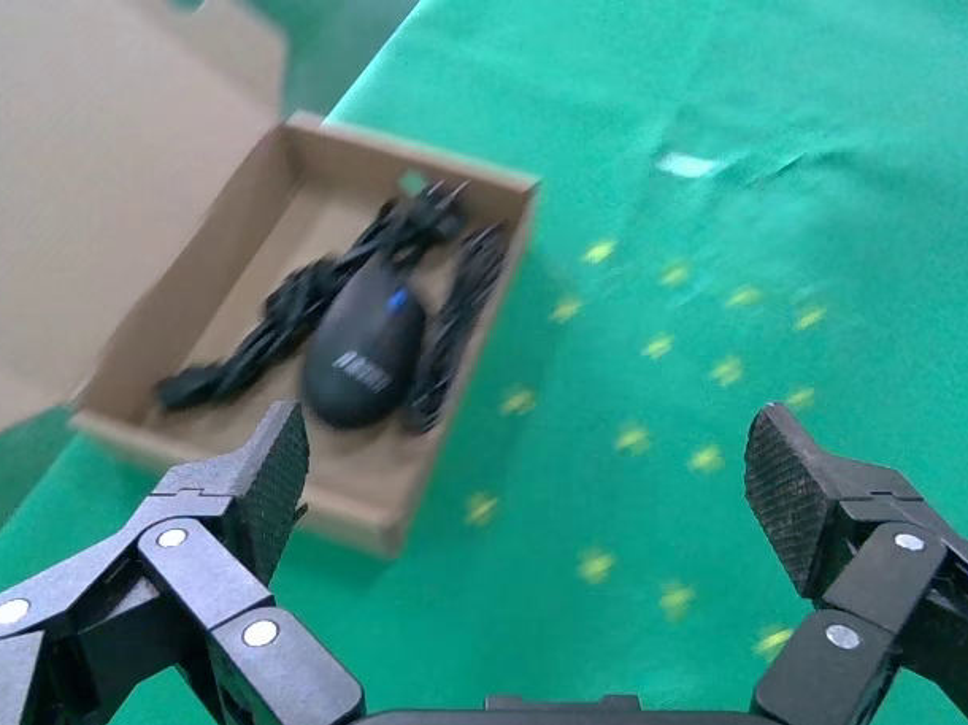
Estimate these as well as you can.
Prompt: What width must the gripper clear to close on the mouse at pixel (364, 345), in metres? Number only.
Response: 0.059

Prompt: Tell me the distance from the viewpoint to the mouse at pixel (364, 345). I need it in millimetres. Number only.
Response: 375

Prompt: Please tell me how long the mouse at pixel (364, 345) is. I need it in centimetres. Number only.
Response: 9.3

